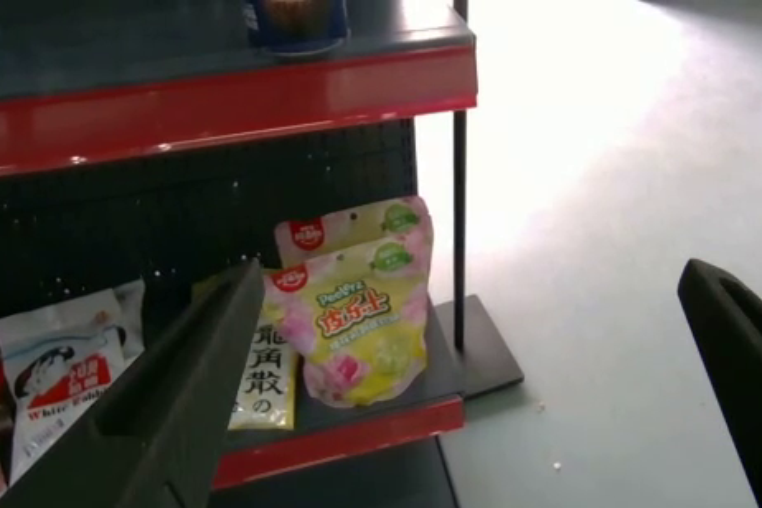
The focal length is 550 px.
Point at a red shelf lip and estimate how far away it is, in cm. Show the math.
Pixel: (23, 134)
Edges: (183, 80), (191, 147)
Span in pixels = sqrt((191 - 183)^2 + (147 - 80)^2) = 67 px
True span ≈ 3.9 cm
Depth = focal length * true span / span in pixels = 550 * 3.9 / 67 = 32.0 cm
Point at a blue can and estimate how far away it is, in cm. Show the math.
Pixel: (299, 27)
Edges: (248, 28), (347, 28)
Span in pixels = 347 - 248 = 99 px
True span ≈ 6.1 cm
Depth = focal length * true span / span in pixels = 550 * 6.1 / 99 = 33.9 cm
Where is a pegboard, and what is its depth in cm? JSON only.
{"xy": [20, 241], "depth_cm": 72.6}
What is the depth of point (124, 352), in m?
0.681
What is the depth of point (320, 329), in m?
0.583
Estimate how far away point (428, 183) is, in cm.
193.1
